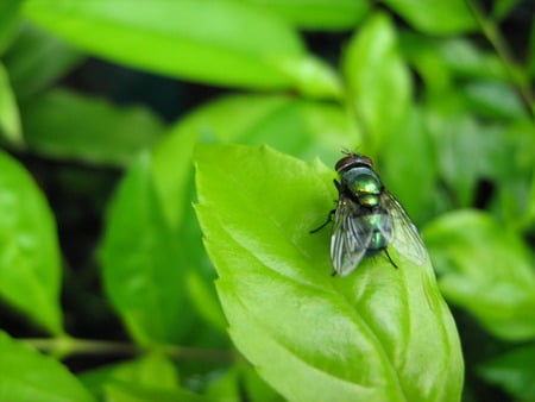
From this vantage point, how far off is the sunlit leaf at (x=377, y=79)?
14.9 centimetres
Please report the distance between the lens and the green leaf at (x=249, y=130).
15.9 centimetres
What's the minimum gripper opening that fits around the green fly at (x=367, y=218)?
0.8 centimetres
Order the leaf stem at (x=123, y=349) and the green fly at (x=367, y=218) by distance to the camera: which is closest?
the green fly
